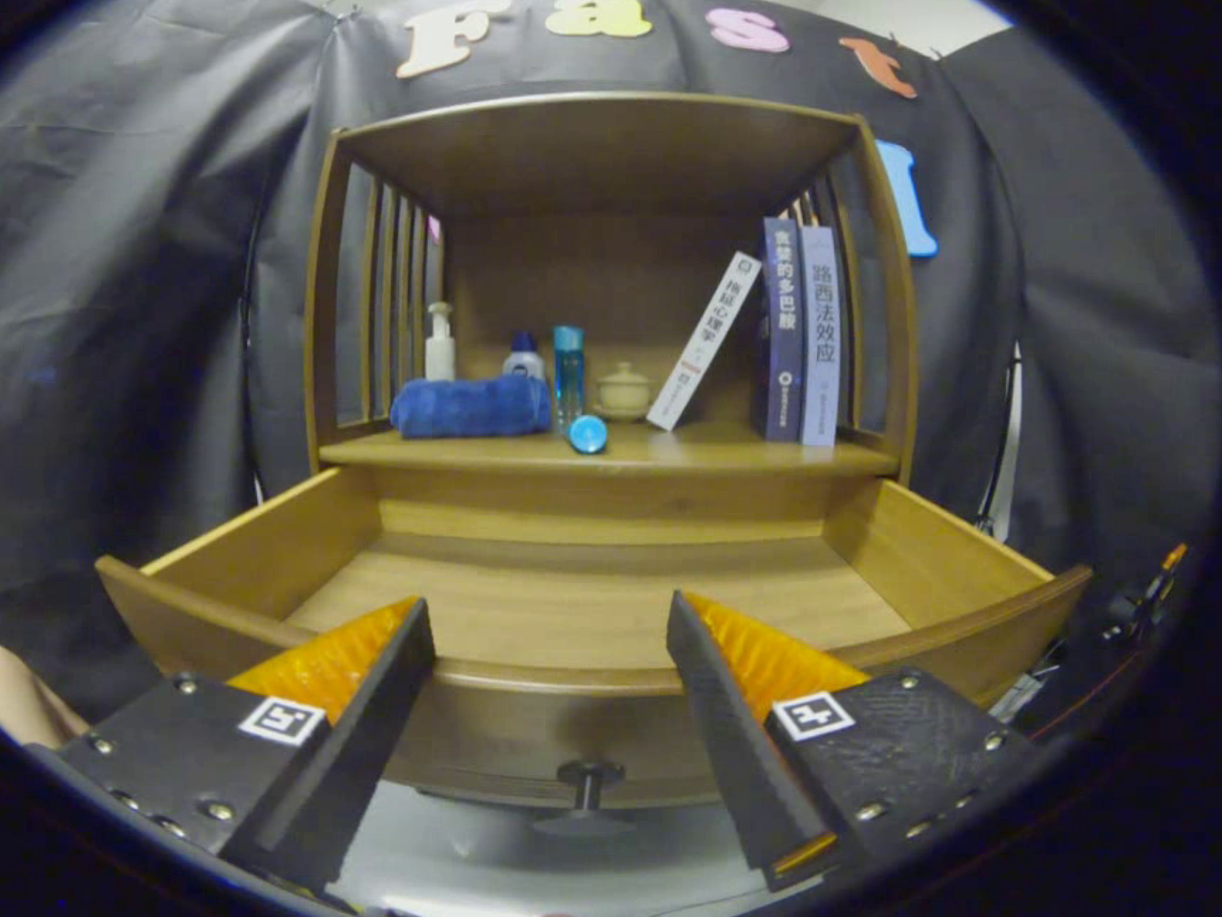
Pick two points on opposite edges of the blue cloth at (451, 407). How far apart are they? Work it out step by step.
Actual size ≈ 16.8 cm
Edges: (391, 411), (550, 403)
Size in the image = sqrt((550 - 391)^2 + (411 - 403)^2) = 159 px
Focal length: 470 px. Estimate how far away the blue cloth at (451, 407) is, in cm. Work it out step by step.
Distance = focal length * actual size / size in the image = 470 * 16.8 / 159 = 49.7 cm
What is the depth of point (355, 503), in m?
0.42
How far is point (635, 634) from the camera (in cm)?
30.2
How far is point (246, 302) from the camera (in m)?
0.68
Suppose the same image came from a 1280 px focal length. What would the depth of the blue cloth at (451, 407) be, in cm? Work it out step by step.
Distance = focal length * actual size / size in the image = 1280 * 16.8 / 159 = 135.2 cm
